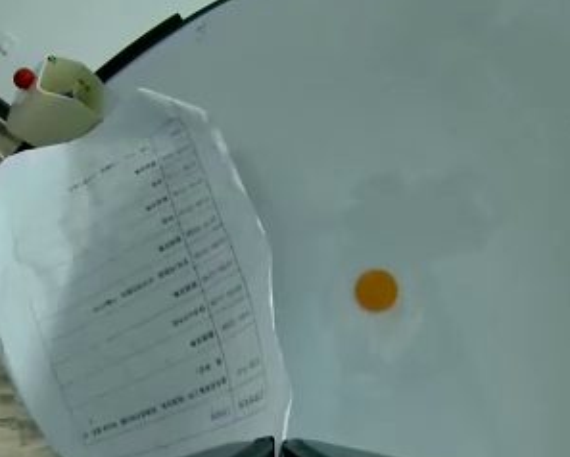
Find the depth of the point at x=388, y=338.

About 18.8 centimeters.

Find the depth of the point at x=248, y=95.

About 32.6 centimeters.

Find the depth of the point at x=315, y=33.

About 34.3 centimeters.

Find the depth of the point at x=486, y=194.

About 21.2 centimeters.

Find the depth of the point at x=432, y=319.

About 18.5 centimeters.

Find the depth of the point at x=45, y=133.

About 37.5 centimeters.

